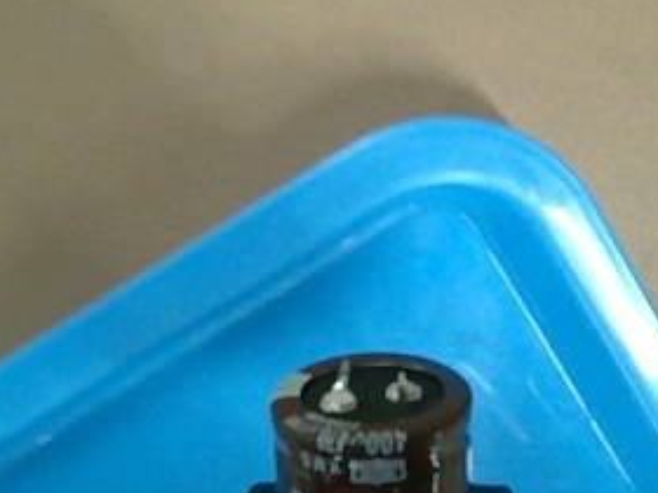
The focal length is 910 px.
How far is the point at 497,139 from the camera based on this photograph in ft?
0.600

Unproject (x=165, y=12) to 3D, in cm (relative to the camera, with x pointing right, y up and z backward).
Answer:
(-3.6, 5.3, -20.9)

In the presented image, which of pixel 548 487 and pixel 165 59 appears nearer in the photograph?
pixel 165 59

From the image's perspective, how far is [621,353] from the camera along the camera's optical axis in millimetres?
191

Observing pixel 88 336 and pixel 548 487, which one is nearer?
pixel 88 336

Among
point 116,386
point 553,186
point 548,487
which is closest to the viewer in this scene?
point 553,186

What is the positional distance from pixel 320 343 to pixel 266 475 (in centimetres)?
3.7

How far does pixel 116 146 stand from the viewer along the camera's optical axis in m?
0.216

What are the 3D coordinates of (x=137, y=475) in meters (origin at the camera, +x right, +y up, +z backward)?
(-0.046, -0.056, -0.231)

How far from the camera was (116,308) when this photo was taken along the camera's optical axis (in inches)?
7.56

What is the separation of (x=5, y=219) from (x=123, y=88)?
4.1 centimetres

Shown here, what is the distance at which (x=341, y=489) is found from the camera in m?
0.126

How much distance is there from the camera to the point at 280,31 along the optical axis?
210 millimetres

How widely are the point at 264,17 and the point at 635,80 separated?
3.49 inches

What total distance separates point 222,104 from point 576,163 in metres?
0.085

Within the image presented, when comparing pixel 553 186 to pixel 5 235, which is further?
pixel 5 235

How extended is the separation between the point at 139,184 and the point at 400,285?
66mm

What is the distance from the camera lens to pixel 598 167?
8.48 inches

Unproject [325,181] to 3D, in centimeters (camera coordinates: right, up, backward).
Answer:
(0.0, 1.3, -18.5)

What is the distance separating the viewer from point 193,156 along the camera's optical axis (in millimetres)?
216

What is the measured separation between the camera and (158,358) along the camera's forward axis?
0.732 feet

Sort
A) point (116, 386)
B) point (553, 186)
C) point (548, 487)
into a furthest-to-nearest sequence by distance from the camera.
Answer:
point (548, 487), point (116, 386), point (553, 186)

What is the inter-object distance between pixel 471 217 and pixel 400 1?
5.3 centimetres
